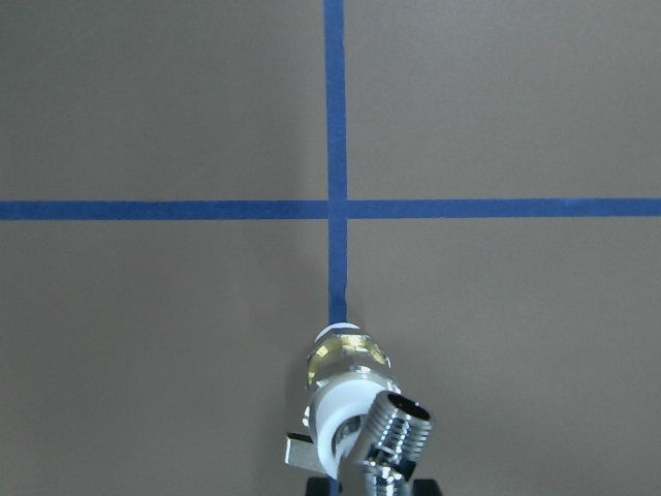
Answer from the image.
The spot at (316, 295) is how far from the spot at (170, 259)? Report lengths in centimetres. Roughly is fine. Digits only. 8
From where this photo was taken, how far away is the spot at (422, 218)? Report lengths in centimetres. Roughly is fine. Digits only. 25
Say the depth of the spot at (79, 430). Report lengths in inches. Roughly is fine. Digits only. 10
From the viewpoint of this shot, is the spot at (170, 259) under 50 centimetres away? Yes.
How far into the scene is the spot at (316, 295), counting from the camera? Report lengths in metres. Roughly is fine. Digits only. 0.25
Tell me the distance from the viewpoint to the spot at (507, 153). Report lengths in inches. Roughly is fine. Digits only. 10
